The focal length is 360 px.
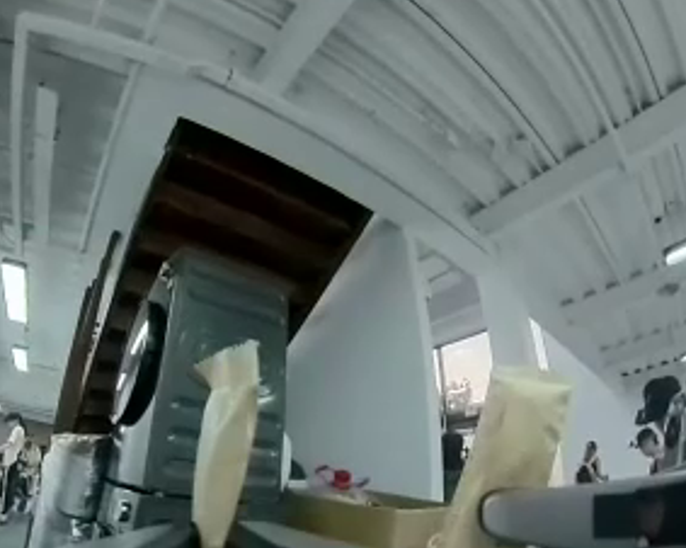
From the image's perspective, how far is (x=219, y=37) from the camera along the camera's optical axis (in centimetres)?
149.8

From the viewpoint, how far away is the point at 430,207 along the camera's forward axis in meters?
2.242

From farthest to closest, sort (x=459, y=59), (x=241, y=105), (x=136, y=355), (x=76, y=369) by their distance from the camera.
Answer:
1. (x=76, y=369)
2. (x=459, y=59)
3. (x=241, y=105)
4. (x=136, y=355)

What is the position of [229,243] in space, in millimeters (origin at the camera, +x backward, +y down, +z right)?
(-2103, -193, -650)

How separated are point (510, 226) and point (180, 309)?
2194mm

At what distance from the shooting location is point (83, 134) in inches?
64.25

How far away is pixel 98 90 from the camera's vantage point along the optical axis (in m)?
1.471

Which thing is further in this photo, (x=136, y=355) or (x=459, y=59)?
(x=459, y=59)

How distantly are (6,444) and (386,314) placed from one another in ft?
13.537

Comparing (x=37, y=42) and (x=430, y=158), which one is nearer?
(x=37, y=42)

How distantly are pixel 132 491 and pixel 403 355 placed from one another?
151.6 centimetres

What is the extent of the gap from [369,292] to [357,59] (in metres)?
1.289

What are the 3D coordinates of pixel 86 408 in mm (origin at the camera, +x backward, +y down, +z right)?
(-1927, 883, -1695)

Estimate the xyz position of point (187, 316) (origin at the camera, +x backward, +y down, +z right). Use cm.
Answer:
(-108.5, 12.6, -48.4)

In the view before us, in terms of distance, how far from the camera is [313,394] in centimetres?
232.7

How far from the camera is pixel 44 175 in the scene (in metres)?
1.484

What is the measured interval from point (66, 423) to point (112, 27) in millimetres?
2342

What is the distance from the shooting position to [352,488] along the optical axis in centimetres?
125.6

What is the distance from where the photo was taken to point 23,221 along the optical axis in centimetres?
172.2

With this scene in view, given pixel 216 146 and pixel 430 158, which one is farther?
pixel 430 158

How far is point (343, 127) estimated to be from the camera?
1890 millimetres

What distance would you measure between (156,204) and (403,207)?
1363mm

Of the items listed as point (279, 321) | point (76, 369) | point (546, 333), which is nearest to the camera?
point (279, 321)
